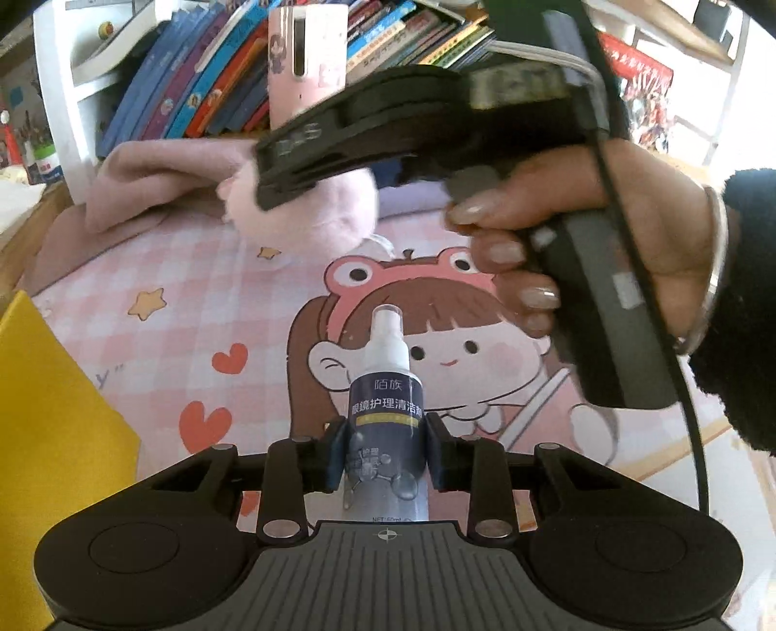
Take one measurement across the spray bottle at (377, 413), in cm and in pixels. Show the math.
True span: about 2.8 cm
Opposite edges: (348, 413), (423, 413)
Apparent span = 423 - 348 = 75 px
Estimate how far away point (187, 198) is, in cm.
29.9
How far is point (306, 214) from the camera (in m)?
0.180
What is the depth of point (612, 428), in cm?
19.9
